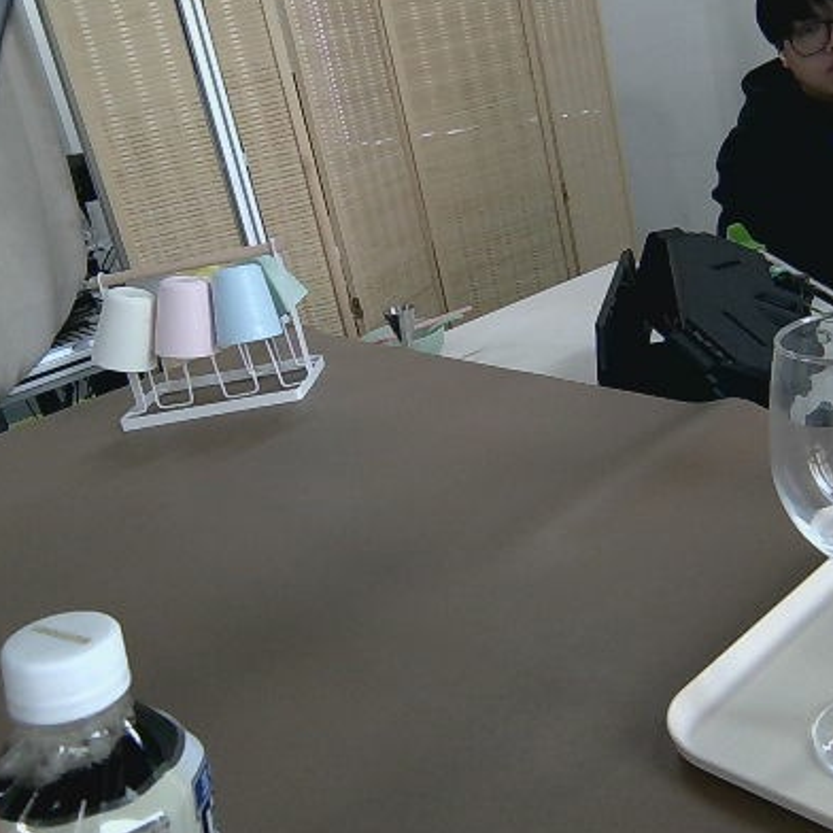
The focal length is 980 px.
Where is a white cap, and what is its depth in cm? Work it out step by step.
Pixel: (64, 664)
Edges: (53, 615), (74, 719)
Span in the image = sqrt((74 - 53)^2 + (719 - 615)^2) = 106 px
Physical span ≈ 2.8 cm
Distance = focal length * physical span / span in the image = 980 * 2.8 / 106 = 25.9 cm
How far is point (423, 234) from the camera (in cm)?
228.0
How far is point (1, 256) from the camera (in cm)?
177.8
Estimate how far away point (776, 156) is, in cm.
159.7
